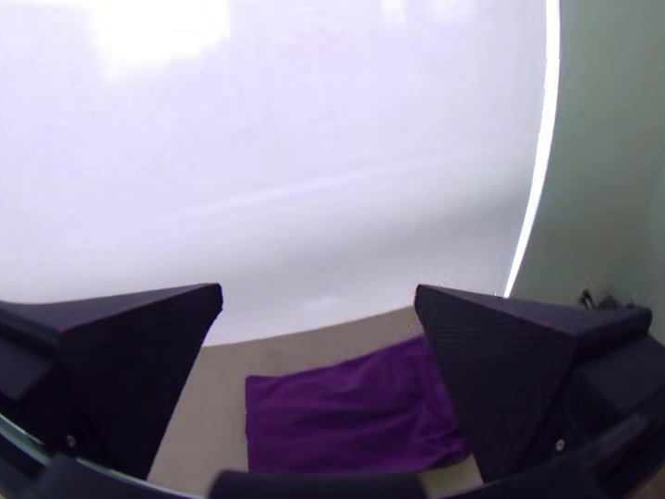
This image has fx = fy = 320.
Prompt: From where this photo was taken, how far away is point column 170, row 329?
Response: 0.074 meters

Prompt: Work out how far point column 441, row 35 is from point column 441, row 213.
Response: 0.302 meters

Prompt: Camera distance of point column 394, row 259?
Response: 0.576 meters

Prompt: What's the depth to point column 441, row 213?
Response: 0.538 meters

Prompt: Guess how far point column 303, row 433 is from the lens.
Response: 0.344 meters

